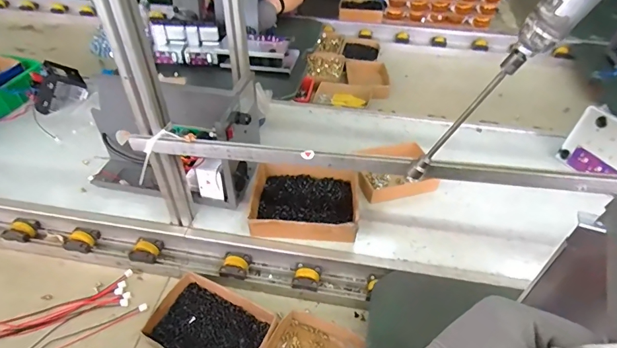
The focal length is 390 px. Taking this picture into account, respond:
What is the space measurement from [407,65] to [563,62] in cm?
60.4

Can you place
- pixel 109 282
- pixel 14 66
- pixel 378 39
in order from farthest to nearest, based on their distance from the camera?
pixel 378 39 → pixel 14 66 → pixel 109 282

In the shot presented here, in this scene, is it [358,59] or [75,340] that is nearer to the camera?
[75,340]

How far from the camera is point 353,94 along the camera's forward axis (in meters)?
1.380

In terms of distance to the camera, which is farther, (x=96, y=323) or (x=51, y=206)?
(x=51, y=206)

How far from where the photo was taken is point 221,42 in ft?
4.419

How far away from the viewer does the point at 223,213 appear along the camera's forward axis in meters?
0.862

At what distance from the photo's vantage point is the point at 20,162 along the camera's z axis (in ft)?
3.283

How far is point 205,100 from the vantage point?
874 millimetres

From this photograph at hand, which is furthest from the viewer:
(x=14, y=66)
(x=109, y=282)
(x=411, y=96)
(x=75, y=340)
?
(x=411, y=96)

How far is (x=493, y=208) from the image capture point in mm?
875

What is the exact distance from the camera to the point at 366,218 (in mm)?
846

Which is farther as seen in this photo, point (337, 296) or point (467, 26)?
point (467, 26)

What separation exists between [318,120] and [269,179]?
0.301m

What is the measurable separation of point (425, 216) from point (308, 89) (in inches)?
25.29

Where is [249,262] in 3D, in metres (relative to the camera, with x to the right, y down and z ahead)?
(-0.125, 0.189, 0.822)

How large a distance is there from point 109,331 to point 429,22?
158.2 centimetres

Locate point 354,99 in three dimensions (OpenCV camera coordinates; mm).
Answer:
(156, -250, 1369)

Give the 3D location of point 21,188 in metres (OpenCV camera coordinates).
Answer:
(-0.671, 0.035, 0.919)

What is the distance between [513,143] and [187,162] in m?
0.841

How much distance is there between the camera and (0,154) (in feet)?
3.288

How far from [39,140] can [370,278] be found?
91.7cm

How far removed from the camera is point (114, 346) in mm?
706
